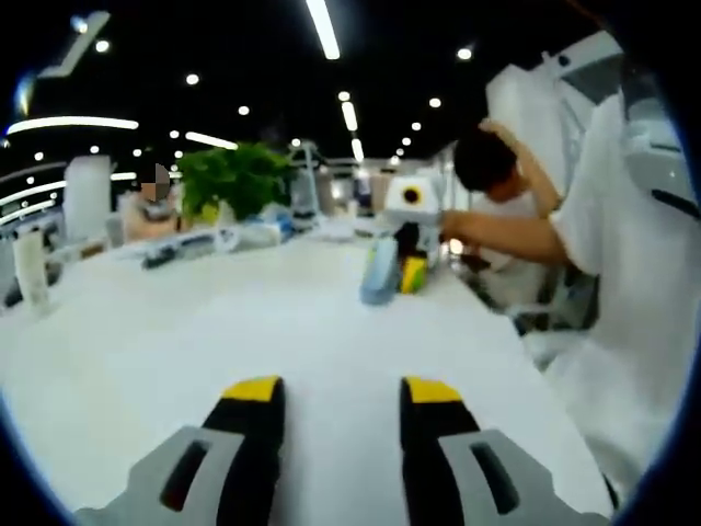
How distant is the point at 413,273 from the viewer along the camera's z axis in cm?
24.6

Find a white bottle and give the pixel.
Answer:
[33, 269]

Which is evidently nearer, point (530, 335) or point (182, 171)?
point (530, 335)

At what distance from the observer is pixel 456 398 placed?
0.277 feet

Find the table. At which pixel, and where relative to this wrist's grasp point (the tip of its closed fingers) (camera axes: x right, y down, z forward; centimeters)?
[471,373], offset (8.2, 1.4, 0.3)

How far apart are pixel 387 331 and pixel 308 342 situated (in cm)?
6.3

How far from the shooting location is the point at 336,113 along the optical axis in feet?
12.83

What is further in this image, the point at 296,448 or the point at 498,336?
the point at 498,336

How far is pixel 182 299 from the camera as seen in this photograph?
22.5cm

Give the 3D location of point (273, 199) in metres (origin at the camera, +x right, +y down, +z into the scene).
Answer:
(-0.191, -0.185, 0.552)

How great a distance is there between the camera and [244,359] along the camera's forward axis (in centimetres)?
14.1

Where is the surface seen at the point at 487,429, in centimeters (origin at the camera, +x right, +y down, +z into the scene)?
(7.0, 7.8, 8.3)

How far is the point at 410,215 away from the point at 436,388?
0.877ft

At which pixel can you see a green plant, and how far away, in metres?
(232, 175), 0.421 metres

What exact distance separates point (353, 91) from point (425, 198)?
4.00m

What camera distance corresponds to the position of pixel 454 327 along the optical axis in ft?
0.60

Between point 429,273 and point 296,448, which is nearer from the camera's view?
point 296,448

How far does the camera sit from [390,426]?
95 mm

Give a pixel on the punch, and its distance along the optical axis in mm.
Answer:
(380, 272), 222 mm

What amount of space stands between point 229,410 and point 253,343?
0.311 feet

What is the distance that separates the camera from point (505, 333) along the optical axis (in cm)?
16.6
